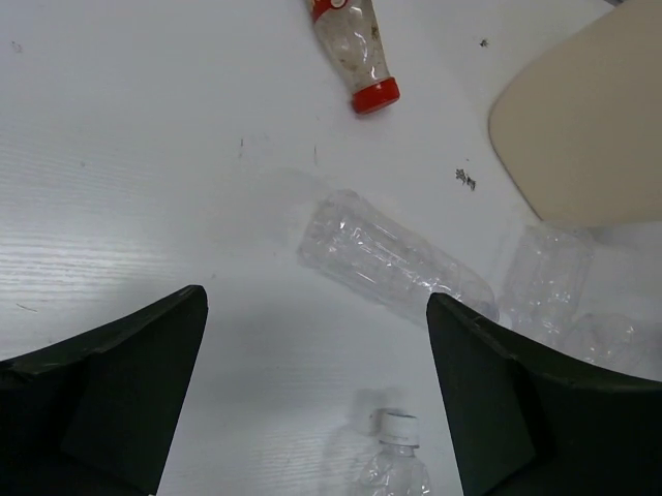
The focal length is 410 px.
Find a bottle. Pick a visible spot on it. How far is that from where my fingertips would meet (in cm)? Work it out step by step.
Where the fingertips would meet: at (314, 297), depth ≈ 14.9 cm
Bottle: at (345, 23), depth ≈ 32.7 cm
Ahead = object depth - fingertip depth = 32.7 - 14.9 = 17.8 cm
Right of the fingertips ≈ 1.8 cm
Down from the fingertips ≈ -20.2 cm
Straight-line distance = √(ahead² + right² + down²) = √(17.8² + 1.8² + (-20.2)²) = 27.0 cm
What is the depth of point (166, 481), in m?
0.273
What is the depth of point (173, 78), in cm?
30.0
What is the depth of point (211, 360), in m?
0.294
